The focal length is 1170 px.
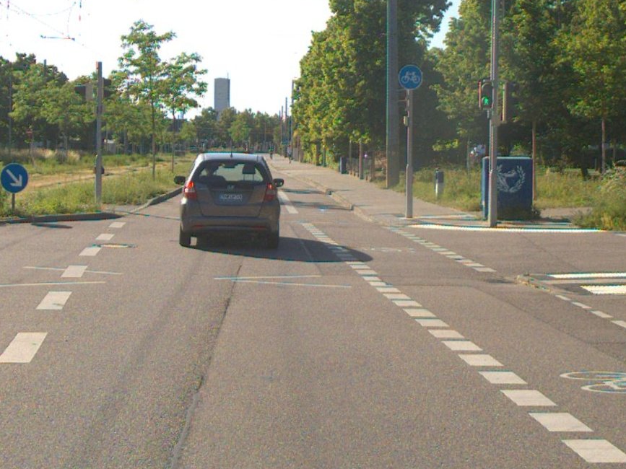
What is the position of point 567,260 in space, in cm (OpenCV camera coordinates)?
(386, 38, 1787)

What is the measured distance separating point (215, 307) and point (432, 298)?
8.61 feet

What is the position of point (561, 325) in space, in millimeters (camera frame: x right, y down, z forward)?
(2311, 803, 11029)

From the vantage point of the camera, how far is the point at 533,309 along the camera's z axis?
477 inches

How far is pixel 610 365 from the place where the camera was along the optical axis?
8966 millimetres

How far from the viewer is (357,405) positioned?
7375 millimetres

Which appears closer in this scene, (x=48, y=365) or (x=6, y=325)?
(x=48, y=365)

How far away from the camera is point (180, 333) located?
10.2m

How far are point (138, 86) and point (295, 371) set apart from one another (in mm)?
36993

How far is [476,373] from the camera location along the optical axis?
851 centimetres

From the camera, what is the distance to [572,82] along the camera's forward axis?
3351 centimetres

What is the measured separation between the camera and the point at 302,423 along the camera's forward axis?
684 centimetres

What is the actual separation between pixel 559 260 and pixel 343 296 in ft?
19.0

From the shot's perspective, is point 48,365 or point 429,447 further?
point 48,365

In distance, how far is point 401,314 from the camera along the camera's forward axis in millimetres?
11637

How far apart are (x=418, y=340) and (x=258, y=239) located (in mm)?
8777

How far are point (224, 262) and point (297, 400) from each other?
999cm

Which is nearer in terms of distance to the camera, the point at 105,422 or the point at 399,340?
the point at 105,422

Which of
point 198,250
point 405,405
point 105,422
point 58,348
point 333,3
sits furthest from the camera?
point 333,3

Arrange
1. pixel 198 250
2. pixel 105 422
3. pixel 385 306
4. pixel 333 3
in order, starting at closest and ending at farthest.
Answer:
pixel 105 422, pixel 385 306, pixel 198 250, pixel 333 3

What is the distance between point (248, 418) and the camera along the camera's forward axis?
6918 mm

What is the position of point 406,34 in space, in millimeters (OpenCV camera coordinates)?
(4609, -9392, 57130)

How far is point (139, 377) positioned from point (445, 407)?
7.19 feet
